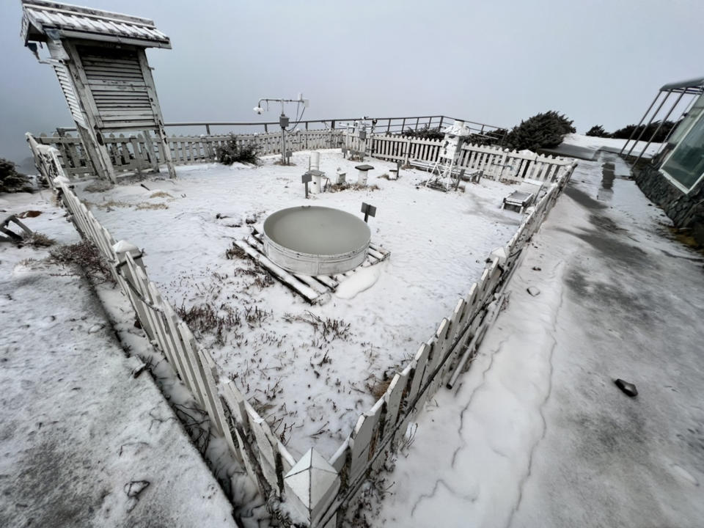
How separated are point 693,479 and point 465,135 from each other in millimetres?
8884

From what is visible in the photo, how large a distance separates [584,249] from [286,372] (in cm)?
677

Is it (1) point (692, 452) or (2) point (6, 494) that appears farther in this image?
(1) point (692, 452)

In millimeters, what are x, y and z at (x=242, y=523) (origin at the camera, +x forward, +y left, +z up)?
(1695, 677, -1600)

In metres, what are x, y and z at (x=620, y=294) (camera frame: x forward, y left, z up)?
(4.68, -4.57, -0.52)

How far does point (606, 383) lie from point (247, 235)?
19.9 feet

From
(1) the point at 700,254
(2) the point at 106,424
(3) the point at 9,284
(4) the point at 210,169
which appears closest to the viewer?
(2) the point at 106,424

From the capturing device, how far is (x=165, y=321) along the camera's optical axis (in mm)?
2082

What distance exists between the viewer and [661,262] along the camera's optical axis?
19.1 ft

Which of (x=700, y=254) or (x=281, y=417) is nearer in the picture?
(x=281, y=417)

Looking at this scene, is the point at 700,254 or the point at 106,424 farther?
the point at 700,254

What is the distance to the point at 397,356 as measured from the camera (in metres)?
3.41

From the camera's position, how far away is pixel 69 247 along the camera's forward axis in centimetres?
411

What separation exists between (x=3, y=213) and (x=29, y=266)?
1367 mm

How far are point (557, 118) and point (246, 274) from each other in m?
23.5

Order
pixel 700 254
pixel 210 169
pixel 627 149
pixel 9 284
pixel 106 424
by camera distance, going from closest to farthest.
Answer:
pixel 106 424, pixel 9 284, pixel 700 254, pixel 210 169, pixel 627 149

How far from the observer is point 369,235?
16.6 ft

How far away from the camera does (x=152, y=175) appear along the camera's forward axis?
886 centimetres

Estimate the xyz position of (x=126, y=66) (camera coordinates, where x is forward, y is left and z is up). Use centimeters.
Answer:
(707, 581, 509)

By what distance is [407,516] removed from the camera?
198 centimetres

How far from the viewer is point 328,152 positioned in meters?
14.5

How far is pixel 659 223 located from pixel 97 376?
12630mm

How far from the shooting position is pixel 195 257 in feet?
16.0
